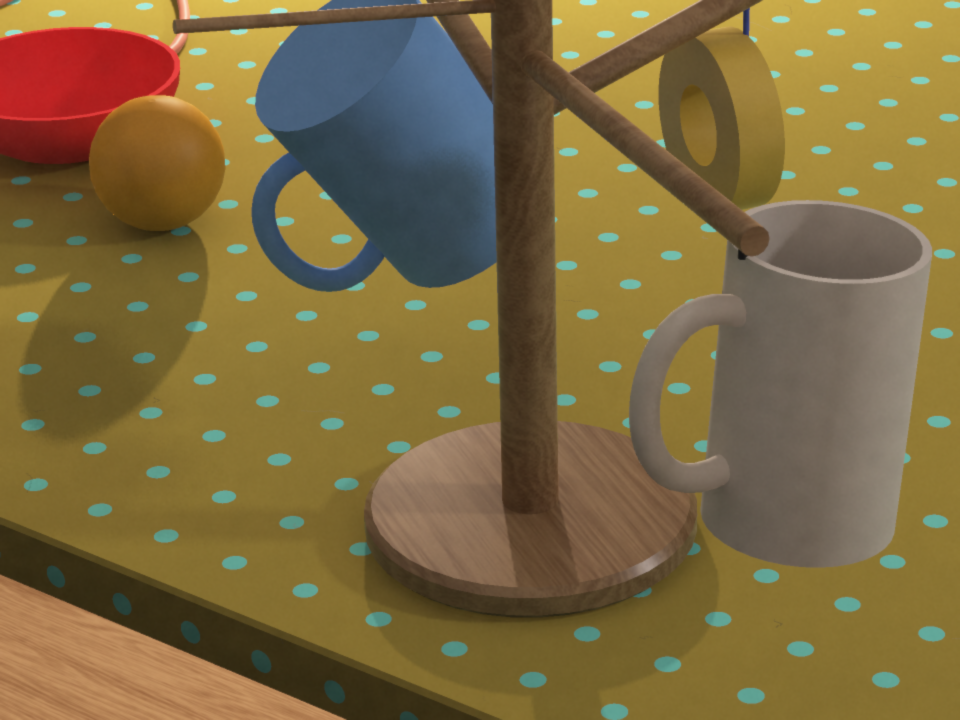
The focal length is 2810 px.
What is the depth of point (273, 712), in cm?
252.8
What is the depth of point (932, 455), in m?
1.18
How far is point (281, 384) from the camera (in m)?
1.25
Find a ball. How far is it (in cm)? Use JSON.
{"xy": [157, 163], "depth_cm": 134.8}
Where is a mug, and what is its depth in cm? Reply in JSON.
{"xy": [800, 385], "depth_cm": 89.5}
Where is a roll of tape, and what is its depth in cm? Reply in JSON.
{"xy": [724, 115], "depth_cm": 106.2}
